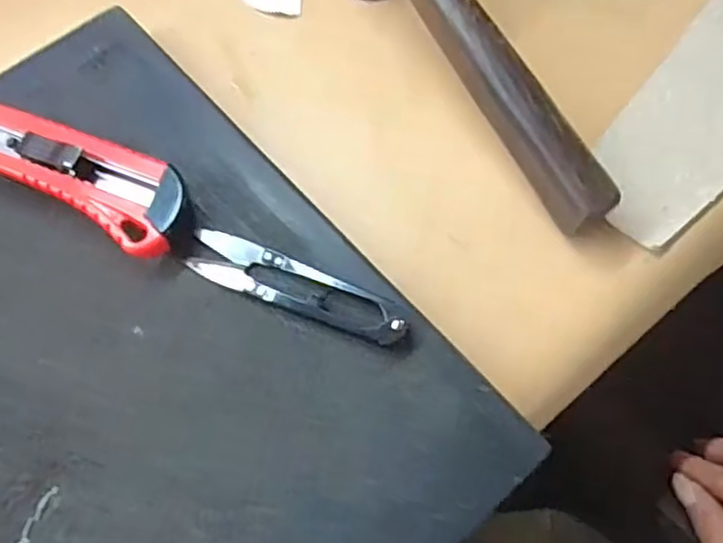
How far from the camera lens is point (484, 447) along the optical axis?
9.99 inches

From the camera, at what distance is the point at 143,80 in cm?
32.7

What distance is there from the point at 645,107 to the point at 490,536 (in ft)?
2.782

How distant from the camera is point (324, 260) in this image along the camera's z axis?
11.13 inches

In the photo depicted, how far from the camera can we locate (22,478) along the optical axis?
0.252 meters

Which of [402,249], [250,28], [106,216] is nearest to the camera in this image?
[106,216]

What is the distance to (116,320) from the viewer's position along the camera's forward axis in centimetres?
27.9

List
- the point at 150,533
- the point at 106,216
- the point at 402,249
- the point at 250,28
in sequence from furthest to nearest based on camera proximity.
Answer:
the point at 250,28, the point at 402,249, the point at 106,216, the point at 150,533

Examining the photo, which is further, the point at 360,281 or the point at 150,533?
the point at 360,281

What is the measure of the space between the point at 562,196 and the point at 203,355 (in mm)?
163

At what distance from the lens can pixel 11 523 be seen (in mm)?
246

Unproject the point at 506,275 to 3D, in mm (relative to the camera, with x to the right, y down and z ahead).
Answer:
(63, 2, 305)

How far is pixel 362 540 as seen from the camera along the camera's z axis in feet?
0.803

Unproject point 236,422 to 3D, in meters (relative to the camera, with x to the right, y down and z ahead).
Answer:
(-0.048, 0.057, 0.263)

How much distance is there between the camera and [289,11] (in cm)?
37.1

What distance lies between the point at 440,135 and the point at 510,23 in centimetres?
8.2

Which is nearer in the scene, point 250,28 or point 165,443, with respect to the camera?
point 165,443

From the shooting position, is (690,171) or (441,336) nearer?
(441,336)

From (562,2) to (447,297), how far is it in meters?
0.191

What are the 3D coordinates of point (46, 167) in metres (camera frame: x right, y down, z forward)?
(-0.133, -0.044, 0.286)

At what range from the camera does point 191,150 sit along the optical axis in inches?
12.27

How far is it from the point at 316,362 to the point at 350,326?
0.020 meters

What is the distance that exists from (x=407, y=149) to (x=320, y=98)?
0.180 ft
